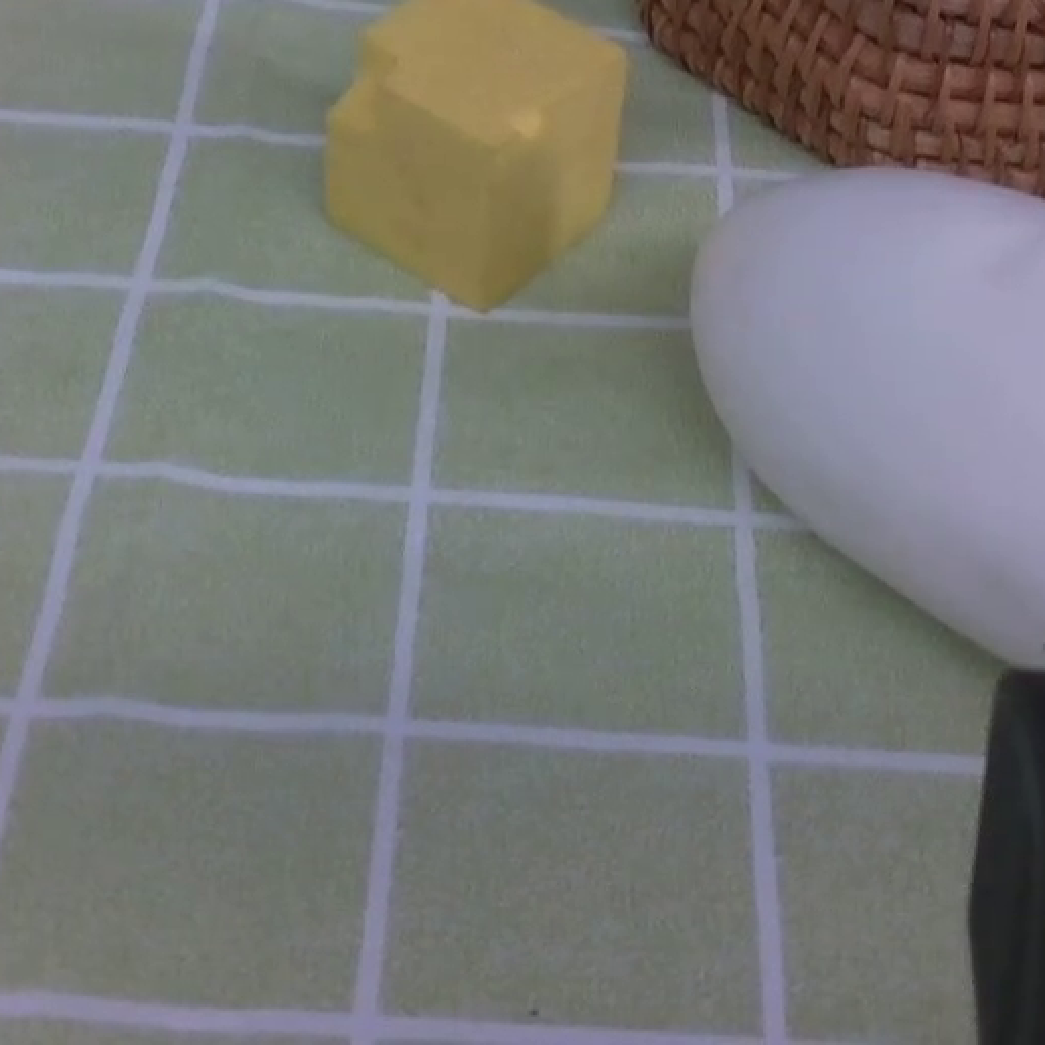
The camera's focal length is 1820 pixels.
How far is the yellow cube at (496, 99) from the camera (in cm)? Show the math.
Real span ~ 4.6 cm
Edges: (408, 269), (544, 7)
Span in pixels = sqrt((544 - 408)**2 + (269 - 7)**2) = 295 px
Depth = focal length * real span / span in pixels = 1820 * 4.6 / 295 = 28.4 cm
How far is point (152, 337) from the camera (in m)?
0.278
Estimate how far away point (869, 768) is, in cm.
23.5
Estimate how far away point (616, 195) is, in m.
0.311
